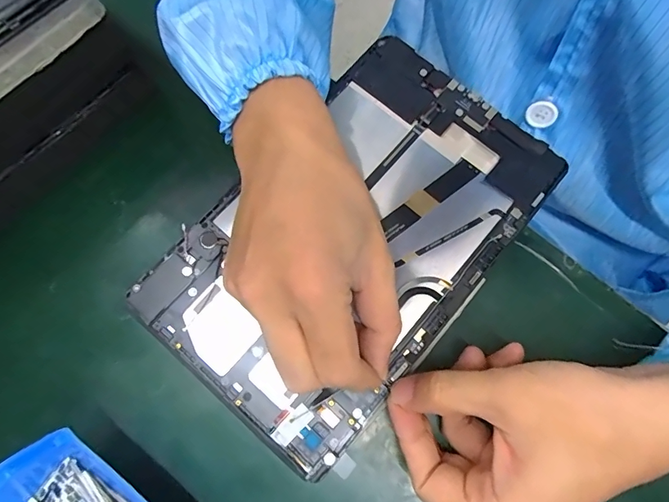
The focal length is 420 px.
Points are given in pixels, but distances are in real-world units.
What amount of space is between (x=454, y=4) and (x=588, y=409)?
0.255 metres

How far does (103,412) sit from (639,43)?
1.179ft

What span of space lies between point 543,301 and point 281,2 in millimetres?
234

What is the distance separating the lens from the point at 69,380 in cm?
26.1

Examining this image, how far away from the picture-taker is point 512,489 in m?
0.178

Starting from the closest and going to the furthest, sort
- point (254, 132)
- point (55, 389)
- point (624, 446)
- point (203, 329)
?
point (624, 446) < point (254, 132) < point (203, 329) < point (55, 389)

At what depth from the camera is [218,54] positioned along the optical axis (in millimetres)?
218

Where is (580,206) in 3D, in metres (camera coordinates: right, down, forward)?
(0.190, -0.034, 0.319)

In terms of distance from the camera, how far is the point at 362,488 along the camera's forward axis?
244 millimetres

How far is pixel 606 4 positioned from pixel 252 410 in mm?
282

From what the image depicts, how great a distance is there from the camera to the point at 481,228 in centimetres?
25.3

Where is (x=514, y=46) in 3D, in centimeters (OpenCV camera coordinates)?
(11.8, -13.4, 27.3)

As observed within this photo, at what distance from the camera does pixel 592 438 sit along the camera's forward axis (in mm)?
168

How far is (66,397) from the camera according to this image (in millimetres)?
258

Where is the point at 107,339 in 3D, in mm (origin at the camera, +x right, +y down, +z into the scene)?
(-144, 56, 268)

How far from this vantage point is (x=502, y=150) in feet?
0.866

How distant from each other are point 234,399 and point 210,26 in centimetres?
19.6

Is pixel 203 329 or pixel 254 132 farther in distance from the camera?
pixel 203 329

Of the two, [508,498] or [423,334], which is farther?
[423,334]

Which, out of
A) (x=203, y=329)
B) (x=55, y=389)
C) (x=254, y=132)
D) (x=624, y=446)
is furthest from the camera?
(x=55, y=389)

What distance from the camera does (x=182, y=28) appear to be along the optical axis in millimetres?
220

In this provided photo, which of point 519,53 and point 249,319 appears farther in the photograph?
point 519,53

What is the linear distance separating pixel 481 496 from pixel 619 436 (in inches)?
2.49
